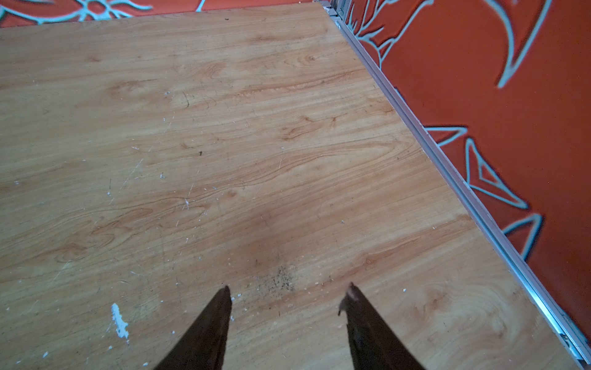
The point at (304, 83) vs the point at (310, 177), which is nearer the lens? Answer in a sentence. Of the point at (304, 83) and the point at (310, 177), the lower depth value goes to the point at (310, 177).
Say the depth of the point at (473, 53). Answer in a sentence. The depth of the point at (473, 53) is 27.7 cm.
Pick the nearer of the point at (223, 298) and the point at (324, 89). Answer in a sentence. Between the point at (223, 298) and the point at (324, 89), the one more in the foreground is the point at (223, 298).
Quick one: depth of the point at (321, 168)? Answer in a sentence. The distance between the lens and the point at (321, 168) is 25.5 cm.
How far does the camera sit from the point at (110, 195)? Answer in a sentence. Relative to the camera, the point at (110, 195) sits at a depth of 21.4 cm.
